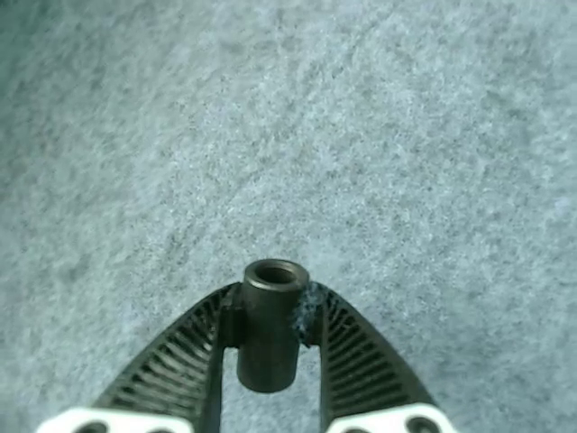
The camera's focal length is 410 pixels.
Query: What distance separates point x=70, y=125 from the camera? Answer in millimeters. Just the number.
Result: 204
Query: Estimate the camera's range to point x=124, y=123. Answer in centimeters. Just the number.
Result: 19.5
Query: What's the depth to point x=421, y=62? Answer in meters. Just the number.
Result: 0.159
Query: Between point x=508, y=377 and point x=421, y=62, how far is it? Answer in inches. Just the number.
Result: 4.6
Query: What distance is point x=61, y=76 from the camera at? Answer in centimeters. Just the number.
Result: 21.1
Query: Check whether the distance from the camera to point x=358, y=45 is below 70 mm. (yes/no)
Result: No.
